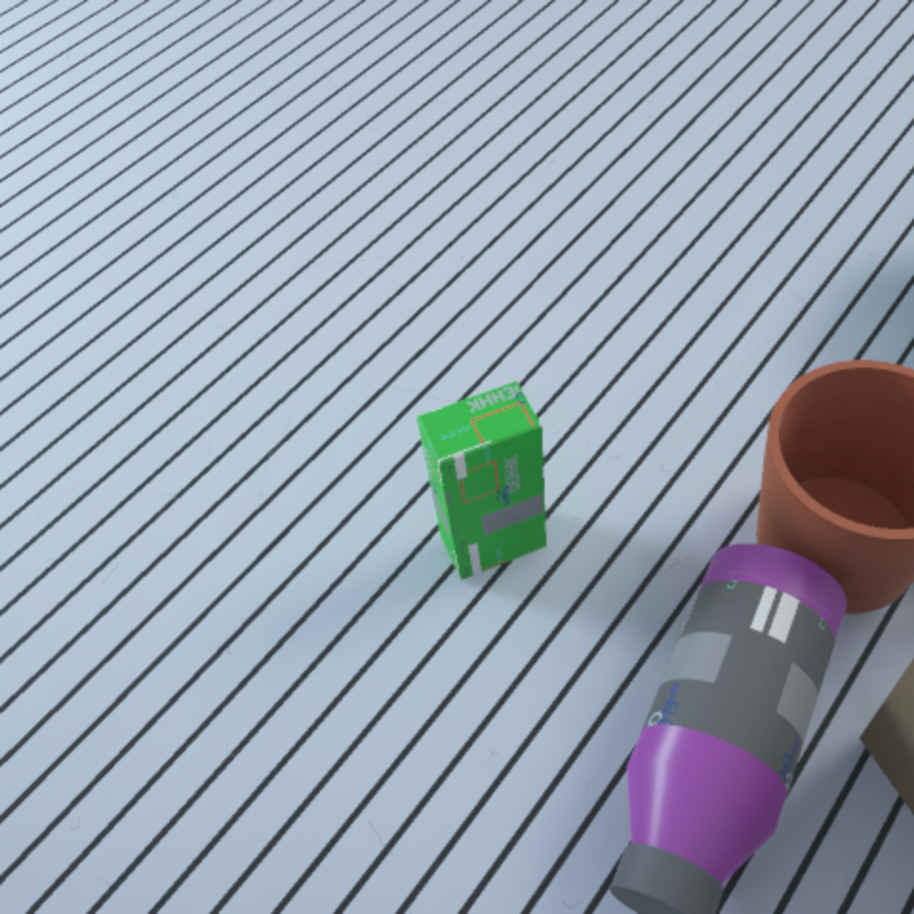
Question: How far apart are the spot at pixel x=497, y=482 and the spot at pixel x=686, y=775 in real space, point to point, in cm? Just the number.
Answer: 11.0

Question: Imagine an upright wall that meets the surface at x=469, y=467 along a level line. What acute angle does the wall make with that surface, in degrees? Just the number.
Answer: 0

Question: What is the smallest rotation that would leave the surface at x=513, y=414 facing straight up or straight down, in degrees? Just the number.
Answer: 0

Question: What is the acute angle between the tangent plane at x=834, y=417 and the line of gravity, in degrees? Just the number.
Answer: 5

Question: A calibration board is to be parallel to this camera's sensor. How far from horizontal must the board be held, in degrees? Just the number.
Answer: 35

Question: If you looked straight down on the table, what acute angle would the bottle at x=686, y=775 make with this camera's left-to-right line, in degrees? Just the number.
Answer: 63

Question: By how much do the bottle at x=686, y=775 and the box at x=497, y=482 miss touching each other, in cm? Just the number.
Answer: 6.1

